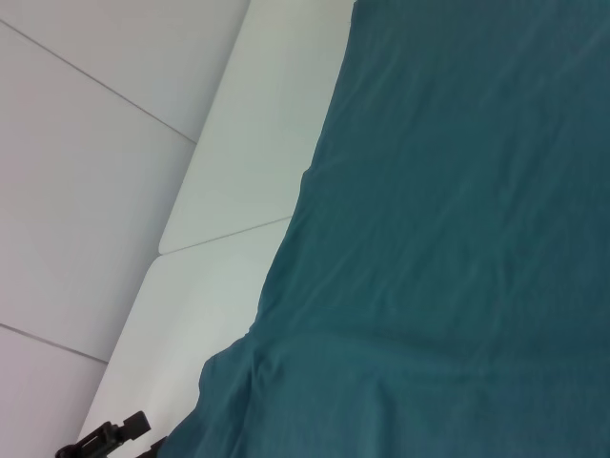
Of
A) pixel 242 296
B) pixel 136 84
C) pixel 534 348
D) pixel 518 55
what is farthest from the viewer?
pixel 136 84

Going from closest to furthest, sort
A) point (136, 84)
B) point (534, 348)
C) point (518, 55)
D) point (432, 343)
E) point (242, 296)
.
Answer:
point (534, 348), point (432, 343), point (518, 55), point (242, 296), point (136, 84)

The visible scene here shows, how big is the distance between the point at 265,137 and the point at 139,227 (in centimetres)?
27.2

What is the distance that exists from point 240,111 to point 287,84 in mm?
117

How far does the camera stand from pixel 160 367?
68.9 centimetres

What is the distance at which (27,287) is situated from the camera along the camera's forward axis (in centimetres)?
78.9

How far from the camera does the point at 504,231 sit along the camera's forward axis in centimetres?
38.7

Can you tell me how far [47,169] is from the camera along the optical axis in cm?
81.9

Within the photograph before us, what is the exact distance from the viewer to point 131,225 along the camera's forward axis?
886 millimetres

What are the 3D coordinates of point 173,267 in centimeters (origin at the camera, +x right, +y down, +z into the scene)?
(-18.8, 5.0, 79.6)

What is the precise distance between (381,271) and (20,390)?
57.1cm

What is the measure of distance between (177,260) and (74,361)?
0.681 feet

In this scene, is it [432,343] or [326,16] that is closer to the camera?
[432,343]

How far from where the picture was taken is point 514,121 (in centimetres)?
42.6

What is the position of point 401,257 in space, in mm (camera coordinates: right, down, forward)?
(72, 20, 453)

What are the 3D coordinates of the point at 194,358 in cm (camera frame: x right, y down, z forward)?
(-12.7, 13.9, 63.6)

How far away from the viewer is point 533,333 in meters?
0.337

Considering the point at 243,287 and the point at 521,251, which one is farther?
the point at 243,287

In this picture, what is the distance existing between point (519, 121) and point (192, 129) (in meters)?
0.654

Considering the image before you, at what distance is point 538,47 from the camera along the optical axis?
441 millimetres

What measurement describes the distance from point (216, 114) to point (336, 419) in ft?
2.105

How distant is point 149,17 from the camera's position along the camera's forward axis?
935 mm

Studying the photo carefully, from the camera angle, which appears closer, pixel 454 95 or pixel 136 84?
pixel 454 95
